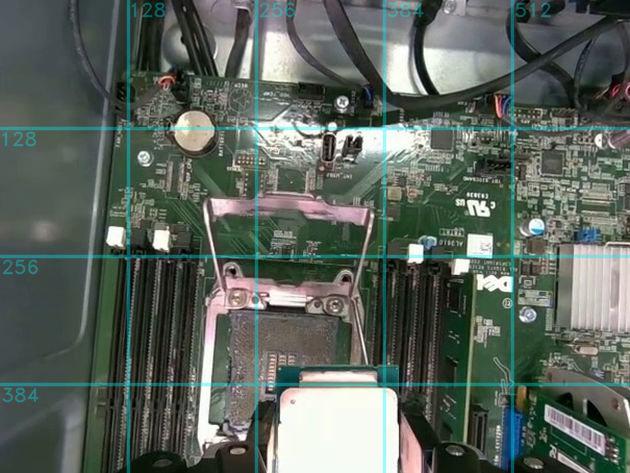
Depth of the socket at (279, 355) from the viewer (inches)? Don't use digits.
eight inches
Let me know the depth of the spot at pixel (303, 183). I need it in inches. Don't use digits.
eight inches
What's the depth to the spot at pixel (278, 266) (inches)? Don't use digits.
eight inches
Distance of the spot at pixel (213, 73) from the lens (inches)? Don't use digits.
nine inches
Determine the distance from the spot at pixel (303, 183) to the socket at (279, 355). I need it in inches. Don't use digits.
three inches
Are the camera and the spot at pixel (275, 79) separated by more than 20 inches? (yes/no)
no
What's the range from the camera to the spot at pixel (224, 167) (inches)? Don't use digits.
eight inches
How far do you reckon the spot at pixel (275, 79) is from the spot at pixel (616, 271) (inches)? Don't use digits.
eight inches
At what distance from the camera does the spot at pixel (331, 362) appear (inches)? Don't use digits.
eight inches
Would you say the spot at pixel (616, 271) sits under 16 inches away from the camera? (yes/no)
yes
